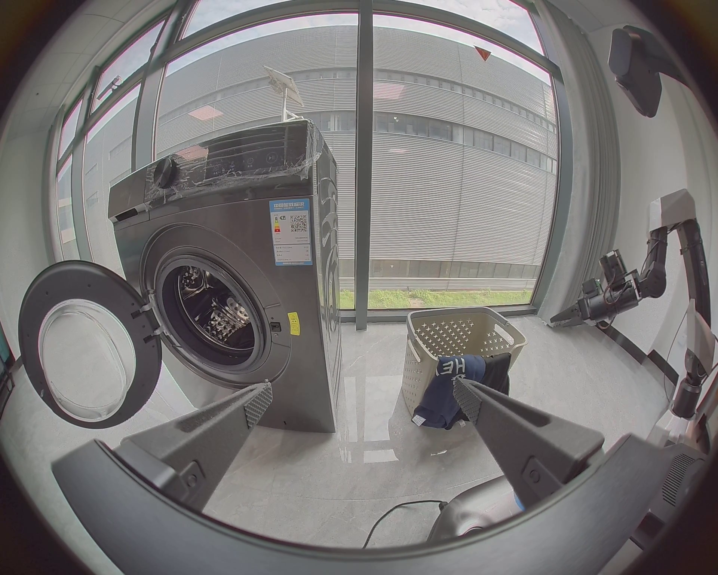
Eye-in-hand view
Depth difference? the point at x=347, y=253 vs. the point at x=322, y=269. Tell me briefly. Roughly 0.664 m farther from the camera.
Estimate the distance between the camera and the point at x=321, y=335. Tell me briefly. It's roughly 0.383 m from the lens.
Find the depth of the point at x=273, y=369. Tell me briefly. 0.431 m or so.
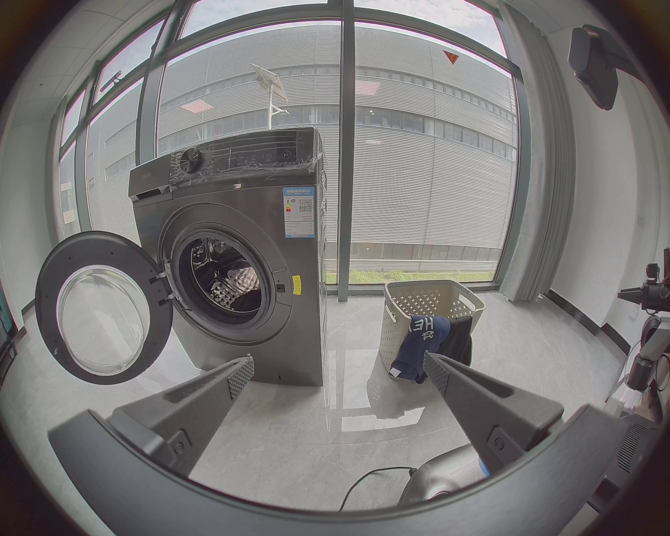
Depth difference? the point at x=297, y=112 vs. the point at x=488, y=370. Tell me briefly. Roughly 0.217 m farther from the camera.
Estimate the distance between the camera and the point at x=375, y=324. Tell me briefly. It's roughly 1.002 m from the lens.
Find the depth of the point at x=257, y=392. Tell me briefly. 0.596 m or so.
